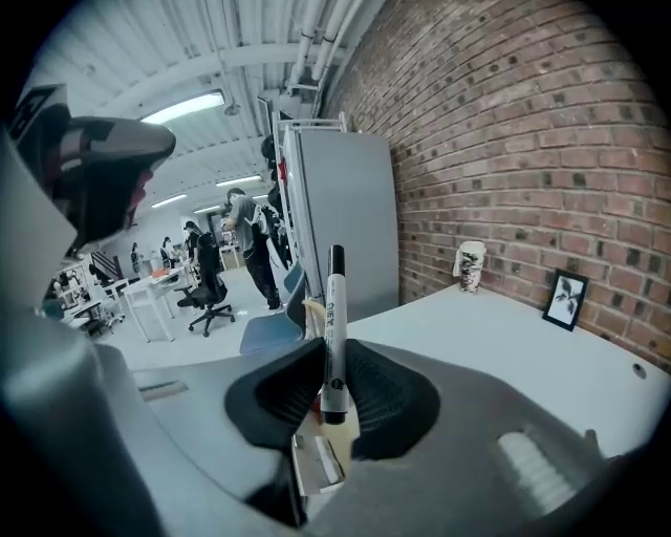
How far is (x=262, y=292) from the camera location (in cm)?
171.1

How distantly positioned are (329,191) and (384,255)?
43.4 centimetres

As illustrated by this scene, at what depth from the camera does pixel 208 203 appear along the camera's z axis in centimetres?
310.3

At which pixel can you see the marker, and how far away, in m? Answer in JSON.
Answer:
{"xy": [333, 305], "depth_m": 0.118}

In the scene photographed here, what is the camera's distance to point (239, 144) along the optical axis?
219.0 centimetres

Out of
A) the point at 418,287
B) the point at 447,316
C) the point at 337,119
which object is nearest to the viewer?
the point at 447,316

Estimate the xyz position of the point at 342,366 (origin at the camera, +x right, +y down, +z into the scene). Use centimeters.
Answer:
(0.5, 7.3, 10.0)

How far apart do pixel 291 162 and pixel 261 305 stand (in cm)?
189.9

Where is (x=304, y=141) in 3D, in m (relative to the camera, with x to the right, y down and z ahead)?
(-0.135, -0.532, 0.587)

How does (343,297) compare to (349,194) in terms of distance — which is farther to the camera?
(349,194)

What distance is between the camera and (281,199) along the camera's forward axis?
3.508 feet

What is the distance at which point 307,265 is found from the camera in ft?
2.337

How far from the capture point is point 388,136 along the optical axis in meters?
0.766

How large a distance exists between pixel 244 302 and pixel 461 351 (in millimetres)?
2491

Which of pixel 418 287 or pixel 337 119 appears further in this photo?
pixel 337 119

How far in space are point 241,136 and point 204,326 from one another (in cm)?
293.8

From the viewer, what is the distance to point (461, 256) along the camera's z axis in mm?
462

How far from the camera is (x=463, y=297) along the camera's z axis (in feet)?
1.491
